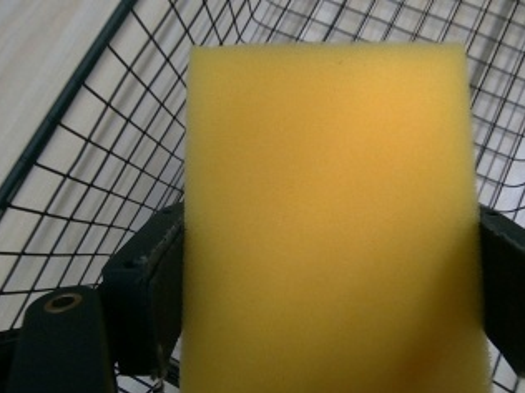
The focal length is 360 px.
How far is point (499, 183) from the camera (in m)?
0.164
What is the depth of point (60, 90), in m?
0.178
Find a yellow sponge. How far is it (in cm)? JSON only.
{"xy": [333, 277], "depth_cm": 8.0}
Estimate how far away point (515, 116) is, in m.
0.170
